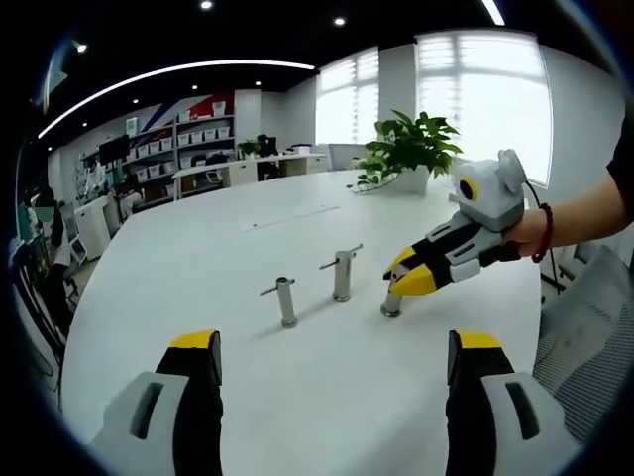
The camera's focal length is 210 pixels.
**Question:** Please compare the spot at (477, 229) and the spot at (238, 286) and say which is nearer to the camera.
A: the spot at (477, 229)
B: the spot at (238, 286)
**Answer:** A

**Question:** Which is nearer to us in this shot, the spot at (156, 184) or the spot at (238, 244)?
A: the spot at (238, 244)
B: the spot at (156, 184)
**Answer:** A

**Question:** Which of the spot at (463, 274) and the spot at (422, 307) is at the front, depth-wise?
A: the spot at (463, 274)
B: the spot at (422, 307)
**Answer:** A

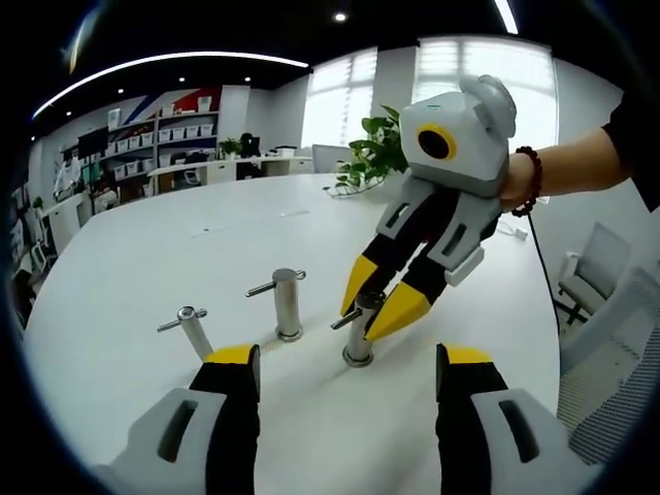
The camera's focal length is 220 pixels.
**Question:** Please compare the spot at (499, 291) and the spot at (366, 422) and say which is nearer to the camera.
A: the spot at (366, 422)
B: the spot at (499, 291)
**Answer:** A

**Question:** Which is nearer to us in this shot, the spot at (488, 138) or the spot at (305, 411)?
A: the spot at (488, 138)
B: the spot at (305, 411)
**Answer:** A

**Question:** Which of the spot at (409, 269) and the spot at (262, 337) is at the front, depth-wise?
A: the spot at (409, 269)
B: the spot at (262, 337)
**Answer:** A

